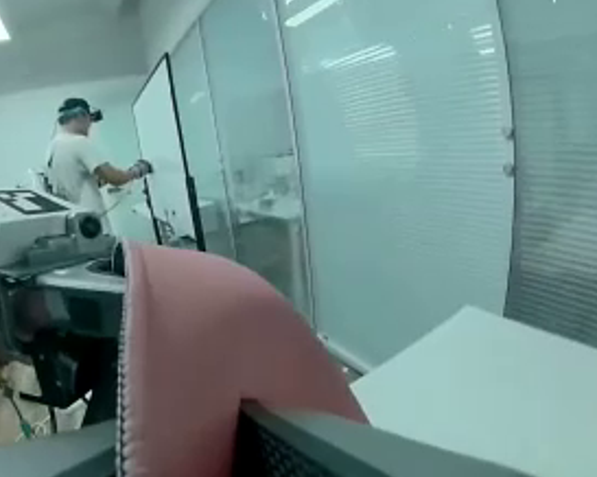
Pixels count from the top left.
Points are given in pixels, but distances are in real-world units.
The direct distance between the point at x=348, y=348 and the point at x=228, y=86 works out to 189.1 cm.
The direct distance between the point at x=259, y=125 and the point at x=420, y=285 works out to 133.9 cm.
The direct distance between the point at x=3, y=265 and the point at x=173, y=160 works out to 149.1 cm.
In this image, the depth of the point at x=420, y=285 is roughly 131.1 cm.
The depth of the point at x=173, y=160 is 152.1 cm.
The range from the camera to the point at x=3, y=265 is 15.2 cm.
